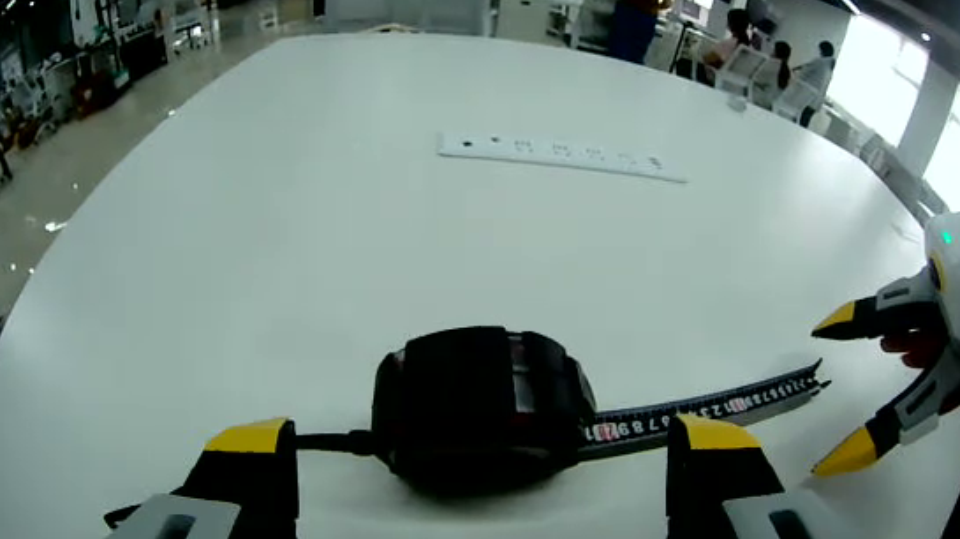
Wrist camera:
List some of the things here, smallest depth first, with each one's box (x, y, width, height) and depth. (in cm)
black tape measure: [298, 328, 528, 165]; 10.8 cm
white power strip: [437, 132, 250, 51]; 39.5 cm
white office chair: [715, 46, 55, 53]; 252.6 cm
white office chair: [772, 79, 51, 44]; 257.5 cm

